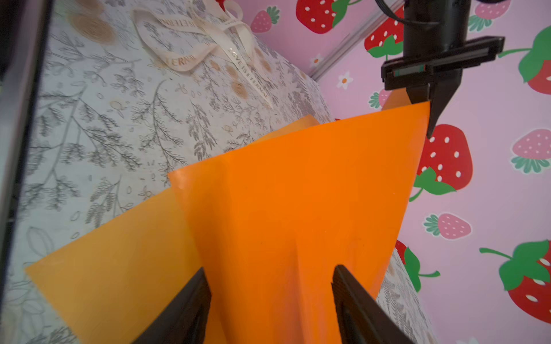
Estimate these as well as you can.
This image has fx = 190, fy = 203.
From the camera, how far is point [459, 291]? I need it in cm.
50.6 cm.
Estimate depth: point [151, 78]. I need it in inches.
9.4 in.
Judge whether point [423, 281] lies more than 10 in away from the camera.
Yes.
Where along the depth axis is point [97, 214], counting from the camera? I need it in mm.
147 mm.
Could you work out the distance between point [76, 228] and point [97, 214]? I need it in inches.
0.5 in.
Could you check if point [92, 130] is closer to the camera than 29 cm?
Yes.
